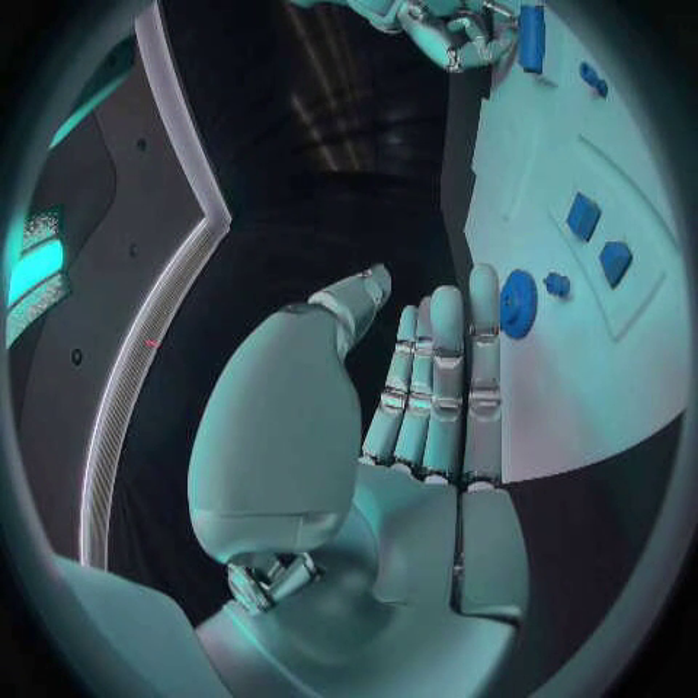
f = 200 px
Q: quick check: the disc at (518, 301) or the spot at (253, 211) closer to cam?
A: The disc at (518, 301).
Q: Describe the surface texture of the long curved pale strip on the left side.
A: fine parallel ridges
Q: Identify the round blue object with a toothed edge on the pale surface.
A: a blue gear
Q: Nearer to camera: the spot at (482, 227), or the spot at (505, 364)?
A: The spot at (505, 364).
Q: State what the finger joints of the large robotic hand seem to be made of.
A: They seem to be made of shiny, silvery metal.
